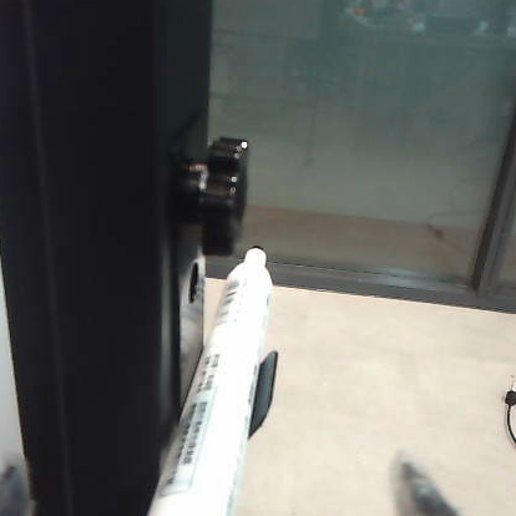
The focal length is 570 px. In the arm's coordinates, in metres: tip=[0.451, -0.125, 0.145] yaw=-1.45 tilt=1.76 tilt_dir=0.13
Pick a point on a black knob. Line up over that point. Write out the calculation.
Black knob: at (213, 193)
Where the gripper would land: (209, 488)
Offset right in the image ≈ -0.004 m
Offset up in the image ≈ 0.017 m
Image right, in the arm's axes = (cos(yaw), sin(yaw)) = (cos(-1.45), sin(-1.45)) = (0.121, -0.993)
Image up, in the arm's axes = (-sin(yaw), cos(yaw)) = (0.993, 0.121)
Move = offset right * image right + offset up * image up = -0.004 * (0.121, -0.993) + 0.017 * (0.993, 0.121) = (0.016, 0.006) m
Goal = tip + move = (0.451, -0.125) + (0.016, 0.006) = (0.467, -0.119) m
Length of the move = sqrt(0.016^2 + 0.006^2) = 0.017 m
Lined up already (within 0.02 m)? 0.017 < 0.02, so yes
